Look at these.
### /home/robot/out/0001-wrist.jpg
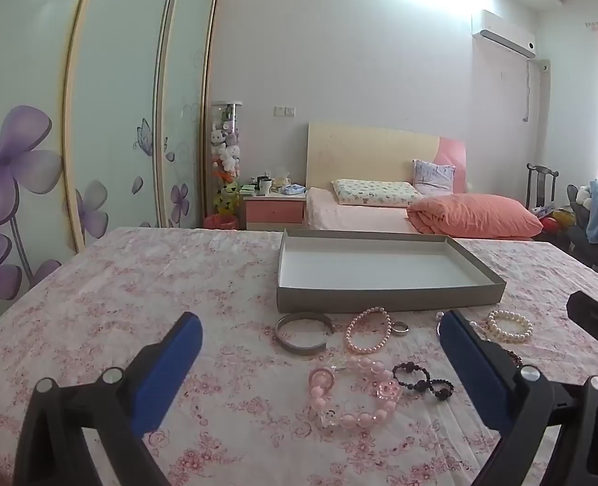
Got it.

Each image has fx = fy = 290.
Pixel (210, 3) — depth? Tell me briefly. Around 65.9 inches.
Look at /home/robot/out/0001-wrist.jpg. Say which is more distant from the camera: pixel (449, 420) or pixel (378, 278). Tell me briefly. Probably pixel (378, 278).
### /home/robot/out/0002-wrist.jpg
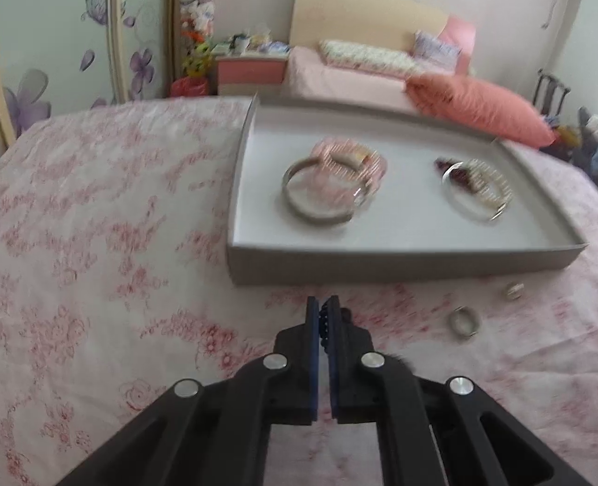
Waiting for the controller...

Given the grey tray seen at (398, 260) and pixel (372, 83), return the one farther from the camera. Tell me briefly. Pixel (372, 83), it's more distant.
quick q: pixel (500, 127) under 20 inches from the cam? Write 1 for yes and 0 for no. 0
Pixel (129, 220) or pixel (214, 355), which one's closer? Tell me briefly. pixel (214, 355)
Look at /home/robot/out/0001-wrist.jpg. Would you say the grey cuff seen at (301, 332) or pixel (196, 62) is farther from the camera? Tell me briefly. I think pixel (196, 62).
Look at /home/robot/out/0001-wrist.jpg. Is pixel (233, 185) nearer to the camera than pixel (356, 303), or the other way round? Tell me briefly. It looks like pixel (356, 303) is nearer.
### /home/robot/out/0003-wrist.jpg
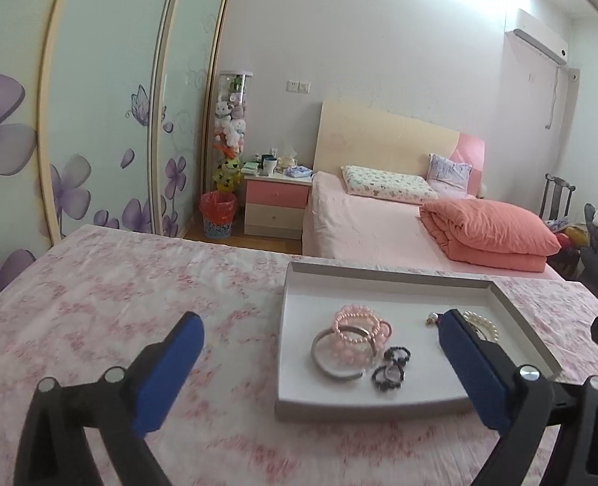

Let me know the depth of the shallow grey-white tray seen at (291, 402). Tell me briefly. I'd estimate 7.4 inches.
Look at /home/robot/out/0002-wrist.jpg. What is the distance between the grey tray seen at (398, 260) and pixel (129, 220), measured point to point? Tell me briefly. roughly 7.3 inches
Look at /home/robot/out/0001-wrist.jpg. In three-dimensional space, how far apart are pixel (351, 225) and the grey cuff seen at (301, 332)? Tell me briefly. Approximately 52.8 inches.
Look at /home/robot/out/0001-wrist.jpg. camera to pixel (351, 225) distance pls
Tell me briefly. It's roughly 63.0 inches from the lens.
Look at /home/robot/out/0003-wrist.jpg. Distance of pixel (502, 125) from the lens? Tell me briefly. It's 78.7 inches away.
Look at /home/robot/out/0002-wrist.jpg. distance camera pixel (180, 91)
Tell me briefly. Its depth is about 60.4 inches.
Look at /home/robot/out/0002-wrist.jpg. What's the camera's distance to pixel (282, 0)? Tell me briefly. I'd estimate 57.5 inches.
